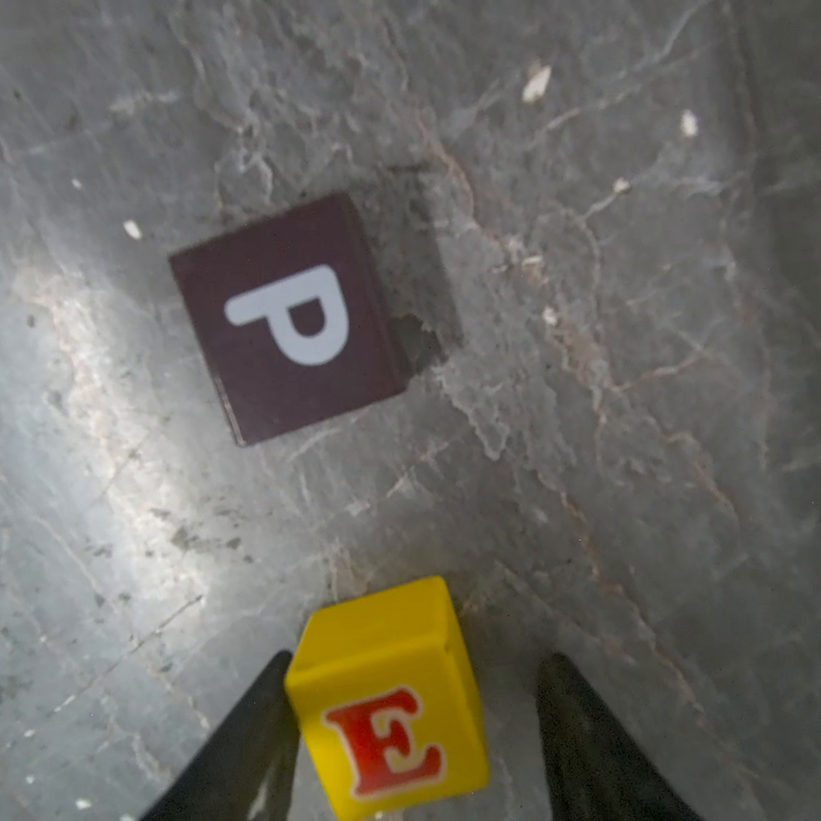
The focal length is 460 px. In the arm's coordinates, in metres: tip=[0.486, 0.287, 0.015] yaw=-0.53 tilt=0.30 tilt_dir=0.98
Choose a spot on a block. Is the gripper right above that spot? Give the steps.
Block: pixel (380, 676)
Where the gripper would land: (429, 672)
Gap right in the picture: about -0.008 m
Gap up in the picture: about 0.014 m
Picture right, in the arm's axes = (cos(yaw), sin(yaw)) = (cos(-0.53), sin(-0.53)) = (0.863, -0.506)
Picture up, in the arm's axes = (-sin(yaw), cos(yaw)) = (0.506, 0.863)
Move = gap right * picture right + gap up * picture up = -0.008 * (0.863, -0.506) + 0.014 * (0.506, 0.863) = (0.000, 0.016) m
New position = tip + move = (0.486, 0.287) + (0.000, 0.016) = (0.486, 0.303) m
Length of the move = sqrt(0.000^2 + 0.016^2) = 0.016 m
Lined up (within 0.02 m)? 0.016 < 0.02, so yes
